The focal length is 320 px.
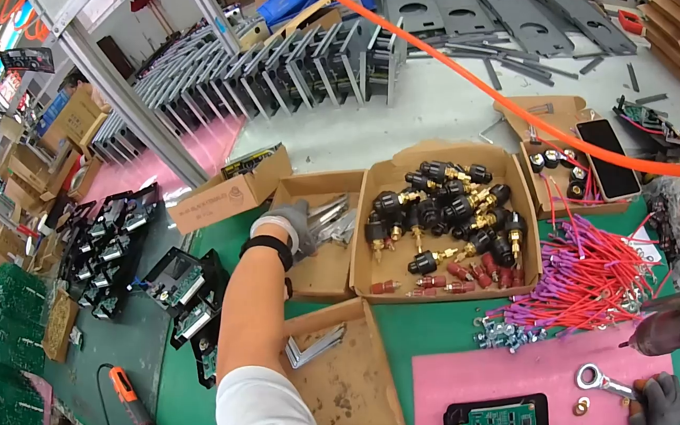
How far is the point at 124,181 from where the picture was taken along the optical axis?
3.650 feet

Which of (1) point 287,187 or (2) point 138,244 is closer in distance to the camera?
(1) point 287,187

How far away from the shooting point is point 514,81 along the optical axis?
62.6 cm

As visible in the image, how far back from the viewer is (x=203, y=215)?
500 millimetres

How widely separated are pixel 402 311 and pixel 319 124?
488mm

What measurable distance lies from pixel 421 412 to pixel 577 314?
245mm

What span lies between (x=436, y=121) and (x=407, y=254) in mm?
313

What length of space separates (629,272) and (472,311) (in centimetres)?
24.4

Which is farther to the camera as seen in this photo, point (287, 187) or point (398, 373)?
point (287, 187)

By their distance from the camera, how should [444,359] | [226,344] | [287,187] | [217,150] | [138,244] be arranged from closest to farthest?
1. [226,344]
2. [444,359]
3. [287,187]
4. [138,244]
5. [217,150]

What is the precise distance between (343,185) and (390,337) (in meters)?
0.262

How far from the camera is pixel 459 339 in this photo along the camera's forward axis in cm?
37.7

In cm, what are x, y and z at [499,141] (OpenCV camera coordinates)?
(29.5, -13.8, 54.3)

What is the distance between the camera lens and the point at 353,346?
0.425 metres

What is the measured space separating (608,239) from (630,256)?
44mm

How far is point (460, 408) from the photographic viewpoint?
1.020 ft

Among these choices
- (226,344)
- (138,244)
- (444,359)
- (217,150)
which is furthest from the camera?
(217,150)

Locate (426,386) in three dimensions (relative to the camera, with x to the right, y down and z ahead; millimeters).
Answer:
(108, 223, 359)

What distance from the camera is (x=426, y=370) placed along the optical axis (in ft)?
1.224

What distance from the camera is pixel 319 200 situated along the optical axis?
0.586 metres

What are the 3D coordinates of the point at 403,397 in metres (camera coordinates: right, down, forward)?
(0.079, 0.241, 0.365)

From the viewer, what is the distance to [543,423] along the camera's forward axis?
0.245 metres
